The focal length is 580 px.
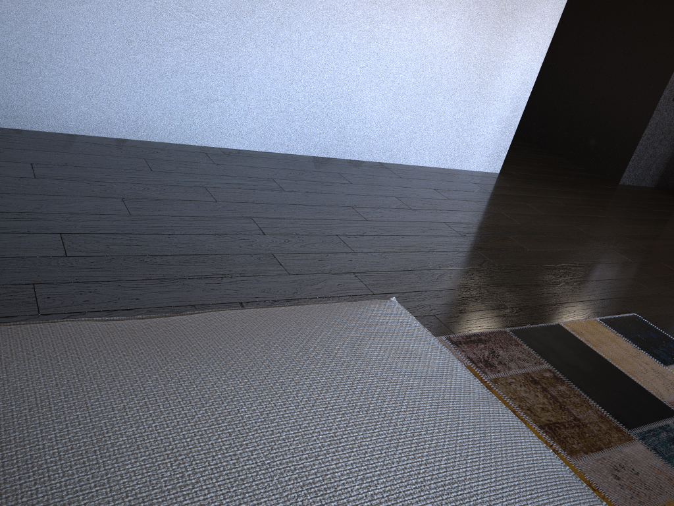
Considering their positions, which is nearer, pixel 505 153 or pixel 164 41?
pixel 164 41

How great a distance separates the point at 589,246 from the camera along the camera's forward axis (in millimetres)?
3203

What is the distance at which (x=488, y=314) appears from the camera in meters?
2.14

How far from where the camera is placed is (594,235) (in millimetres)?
3425

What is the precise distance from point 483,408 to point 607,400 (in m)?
1.02

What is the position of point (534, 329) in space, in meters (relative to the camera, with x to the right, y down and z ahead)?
(0.71, 0.26, 2.11)

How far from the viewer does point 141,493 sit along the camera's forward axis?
2.03ft

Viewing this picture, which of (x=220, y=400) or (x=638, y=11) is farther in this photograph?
(x=638, y=11)

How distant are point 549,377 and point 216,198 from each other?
1463 mm

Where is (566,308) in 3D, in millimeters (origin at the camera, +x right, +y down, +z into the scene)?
(933, 208, 2374)

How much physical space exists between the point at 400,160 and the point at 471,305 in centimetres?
175

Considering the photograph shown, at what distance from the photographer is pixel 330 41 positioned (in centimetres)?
309

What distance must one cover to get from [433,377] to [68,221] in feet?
4.77

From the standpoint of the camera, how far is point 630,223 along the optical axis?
391 cm

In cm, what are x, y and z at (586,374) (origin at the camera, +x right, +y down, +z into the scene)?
(82, 38, 191)

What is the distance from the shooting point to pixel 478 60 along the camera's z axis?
3639 mm

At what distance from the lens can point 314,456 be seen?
723 millimetres

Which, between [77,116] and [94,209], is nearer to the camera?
[94,209]

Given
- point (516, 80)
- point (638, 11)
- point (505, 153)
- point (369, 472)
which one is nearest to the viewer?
point (369, 472)

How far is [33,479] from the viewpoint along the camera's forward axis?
61cm

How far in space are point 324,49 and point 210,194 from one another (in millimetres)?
1142

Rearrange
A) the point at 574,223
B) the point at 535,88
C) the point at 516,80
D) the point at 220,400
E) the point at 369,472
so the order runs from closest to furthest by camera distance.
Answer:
the point at 369,472 < the point at 220,400 < the point at 574,223 < the point at 516,80 < the point at 535,88

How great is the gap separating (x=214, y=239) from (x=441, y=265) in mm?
937
